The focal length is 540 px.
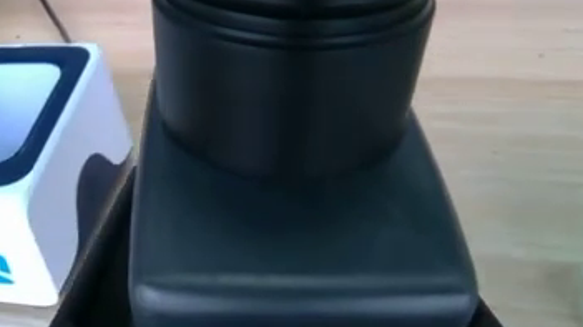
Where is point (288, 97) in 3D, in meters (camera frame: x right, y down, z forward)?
(-0.001, -0.008, 0.065)

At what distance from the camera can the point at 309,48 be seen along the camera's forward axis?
2.44 inches

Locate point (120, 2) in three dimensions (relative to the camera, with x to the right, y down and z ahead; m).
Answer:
(-0.155, -0.146, 0.482)

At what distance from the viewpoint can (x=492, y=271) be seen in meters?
0.240

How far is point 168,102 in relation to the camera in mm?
72

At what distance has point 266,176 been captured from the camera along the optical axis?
0.071 metres

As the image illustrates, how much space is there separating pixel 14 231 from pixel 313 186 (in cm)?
16.5

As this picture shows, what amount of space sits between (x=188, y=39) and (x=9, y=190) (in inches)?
6.42

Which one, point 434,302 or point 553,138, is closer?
point 434,302

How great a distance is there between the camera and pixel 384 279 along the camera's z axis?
0.205ft

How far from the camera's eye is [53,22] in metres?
0.459

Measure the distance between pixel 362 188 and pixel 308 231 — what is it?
0.011m

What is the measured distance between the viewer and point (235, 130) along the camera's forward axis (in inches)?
2.68

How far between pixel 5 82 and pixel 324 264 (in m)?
0.239

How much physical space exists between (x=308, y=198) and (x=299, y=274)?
12mm

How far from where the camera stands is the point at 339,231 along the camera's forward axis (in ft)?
0.219

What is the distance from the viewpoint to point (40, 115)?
227 mm

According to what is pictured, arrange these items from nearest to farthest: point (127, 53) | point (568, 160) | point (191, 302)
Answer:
point (191, 302) → point (568, 160) → point (127, 53)

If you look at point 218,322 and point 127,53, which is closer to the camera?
point 218,322

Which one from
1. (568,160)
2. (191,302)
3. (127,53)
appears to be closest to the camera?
(191,302)

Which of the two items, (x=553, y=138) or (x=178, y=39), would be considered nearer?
(x=178, y=39)

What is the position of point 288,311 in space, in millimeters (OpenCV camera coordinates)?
(0, 17, 61)
